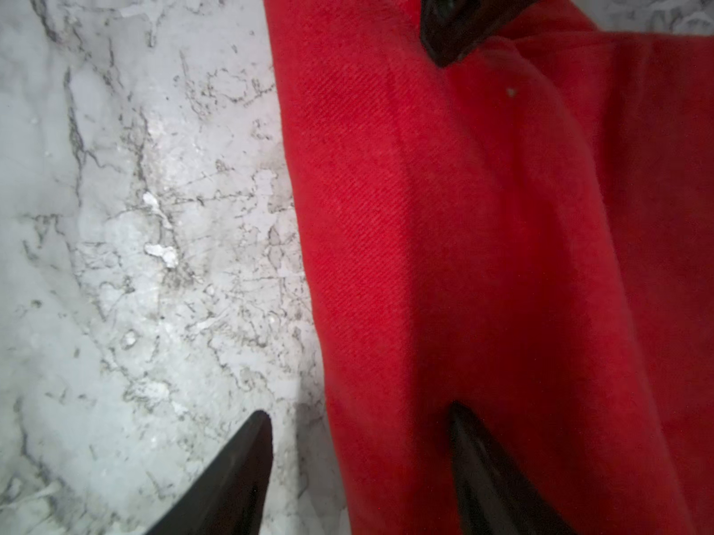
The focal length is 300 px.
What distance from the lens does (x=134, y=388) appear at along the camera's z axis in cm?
11.3

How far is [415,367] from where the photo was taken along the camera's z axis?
3.67 inches

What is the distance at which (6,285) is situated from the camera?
10.6 centimetres

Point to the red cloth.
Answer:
(521,278)

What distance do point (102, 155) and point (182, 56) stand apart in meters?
0.047

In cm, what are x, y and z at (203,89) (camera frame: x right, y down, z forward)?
(-6.1, -6.7, 11.9)

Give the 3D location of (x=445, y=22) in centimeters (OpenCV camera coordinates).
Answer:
(2.3, -6.0, 7.7)

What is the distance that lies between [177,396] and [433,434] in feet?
0.310

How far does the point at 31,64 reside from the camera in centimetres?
10.8

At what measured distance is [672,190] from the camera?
12.7 cm

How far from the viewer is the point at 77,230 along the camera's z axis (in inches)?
4.34

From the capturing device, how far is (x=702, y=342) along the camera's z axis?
0.128 meters

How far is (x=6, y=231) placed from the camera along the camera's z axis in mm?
106

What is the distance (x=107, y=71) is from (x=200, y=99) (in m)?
0.033

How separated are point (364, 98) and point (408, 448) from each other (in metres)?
0.101

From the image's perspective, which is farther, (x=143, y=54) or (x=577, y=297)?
(x=143, y=54)

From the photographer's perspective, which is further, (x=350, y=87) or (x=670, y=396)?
(x=670, y=396)
